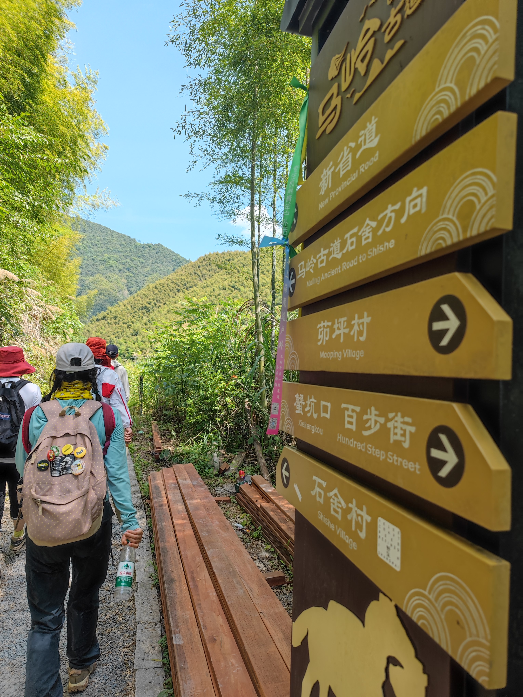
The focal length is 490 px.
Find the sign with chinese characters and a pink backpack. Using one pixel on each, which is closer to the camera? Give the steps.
Sign with chinese characters: at (410, 564), depth ≈ 79.8 cm
Pink backpack: at (64, 477), depth ≈ 162.0 cm
Depths: 79.8 < 162.0
Closer to the camera: sign with chinese characters
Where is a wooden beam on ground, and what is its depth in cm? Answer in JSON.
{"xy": [245, 569], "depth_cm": 211.3}
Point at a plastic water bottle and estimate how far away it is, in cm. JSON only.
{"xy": [125, 573], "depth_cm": 169.2}
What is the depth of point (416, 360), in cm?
79.7
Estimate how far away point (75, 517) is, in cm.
160.6
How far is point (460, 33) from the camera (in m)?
0.722
